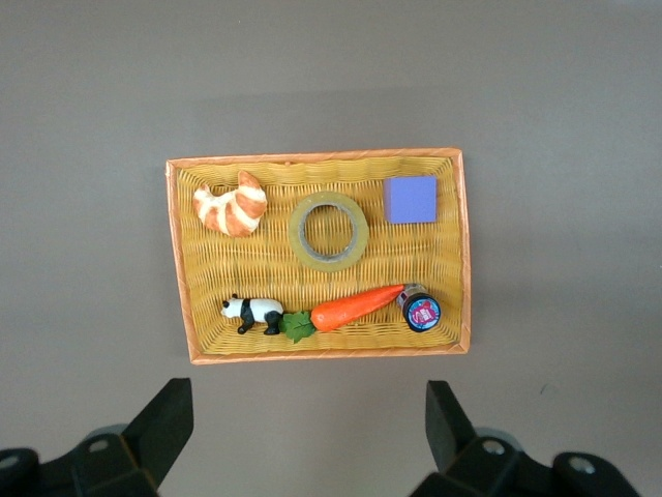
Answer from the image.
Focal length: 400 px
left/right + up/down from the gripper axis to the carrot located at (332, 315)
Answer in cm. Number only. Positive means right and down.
0.7, 6.5
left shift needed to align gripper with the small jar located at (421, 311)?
Nope.
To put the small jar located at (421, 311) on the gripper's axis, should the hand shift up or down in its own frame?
down
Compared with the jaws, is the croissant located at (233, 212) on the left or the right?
left
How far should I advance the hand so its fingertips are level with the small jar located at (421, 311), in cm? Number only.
36.2
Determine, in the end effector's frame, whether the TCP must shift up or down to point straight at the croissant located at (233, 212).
up
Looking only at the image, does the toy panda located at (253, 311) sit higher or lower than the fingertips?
Higher.
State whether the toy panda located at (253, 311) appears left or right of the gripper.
left
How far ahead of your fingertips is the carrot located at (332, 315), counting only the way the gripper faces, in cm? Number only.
41.5
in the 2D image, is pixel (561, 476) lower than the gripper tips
Yep.
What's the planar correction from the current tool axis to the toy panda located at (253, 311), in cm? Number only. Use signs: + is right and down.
-10.8, 5.9
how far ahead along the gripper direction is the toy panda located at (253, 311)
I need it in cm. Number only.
41.7
